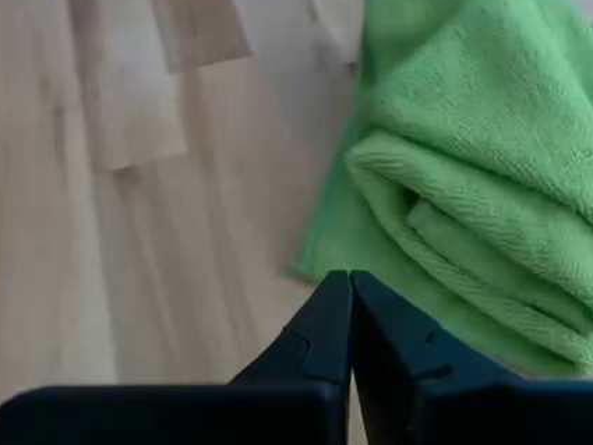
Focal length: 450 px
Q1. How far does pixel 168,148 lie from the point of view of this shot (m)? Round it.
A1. 0.21 m

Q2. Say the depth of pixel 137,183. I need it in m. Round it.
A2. 0.20 m

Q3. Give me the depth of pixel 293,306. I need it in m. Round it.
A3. 0.18 m

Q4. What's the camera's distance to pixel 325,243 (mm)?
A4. 179 mm

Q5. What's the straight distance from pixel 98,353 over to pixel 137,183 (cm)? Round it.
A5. 7 cm

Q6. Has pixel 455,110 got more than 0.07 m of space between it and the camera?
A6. yep

